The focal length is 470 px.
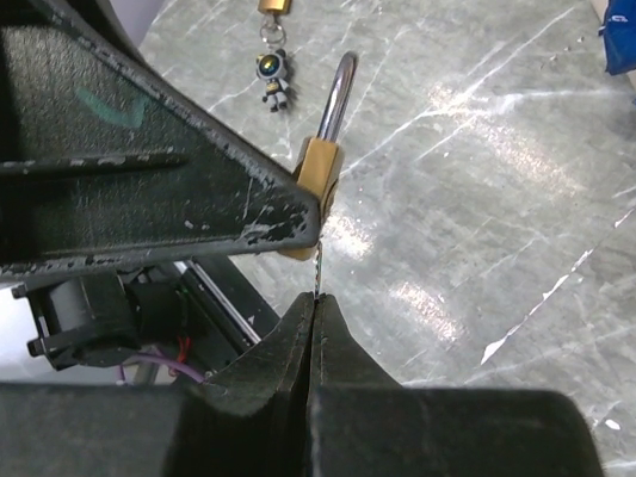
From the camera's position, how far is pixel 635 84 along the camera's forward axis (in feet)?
0.995

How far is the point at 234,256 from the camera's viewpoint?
18.30 inches

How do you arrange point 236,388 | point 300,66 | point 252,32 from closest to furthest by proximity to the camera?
point 236,388 → point 300,66 → point 252,32

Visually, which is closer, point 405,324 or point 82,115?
point 82,115

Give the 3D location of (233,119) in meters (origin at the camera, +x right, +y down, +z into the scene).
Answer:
(-0.085, -0.119, 0.476)

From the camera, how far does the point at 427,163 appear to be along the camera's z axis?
0.372 meters

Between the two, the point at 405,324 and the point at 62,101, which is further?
the point at 405,324

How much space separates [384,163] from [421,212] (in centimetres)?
5.3

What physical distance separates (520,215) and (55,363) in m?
0.366

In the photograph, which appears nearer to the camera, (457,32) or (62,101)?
(62,101)

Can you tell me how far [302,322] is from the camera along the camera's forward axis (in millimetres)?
115

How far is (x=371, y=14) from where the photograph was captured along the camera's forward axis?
0.405 m

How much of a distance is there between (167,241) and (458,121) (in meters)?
0.302

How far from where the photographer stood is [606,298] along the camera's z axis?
30.4 cm

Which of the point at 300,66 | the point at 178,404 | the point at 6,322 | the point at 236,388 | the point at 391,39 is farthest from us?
the point at 300,66

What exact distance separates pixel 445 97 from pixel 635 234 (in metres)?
0.168

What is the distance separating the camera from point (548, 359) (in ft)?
1.050

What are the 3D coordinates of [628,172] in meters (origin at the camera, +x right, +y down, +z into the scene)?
(0.206, -0.044, 0.303)

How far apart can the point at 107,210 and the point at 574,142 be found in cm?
31.5

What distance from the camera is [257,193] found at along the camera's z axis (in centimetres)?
11.4

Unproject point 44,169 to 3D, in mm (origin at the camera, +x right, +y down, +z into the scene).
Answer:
(-60, -15, 104)

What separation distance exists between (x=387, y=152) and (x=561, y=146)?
132mm

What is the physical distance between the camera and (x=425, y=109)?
37.6 cm
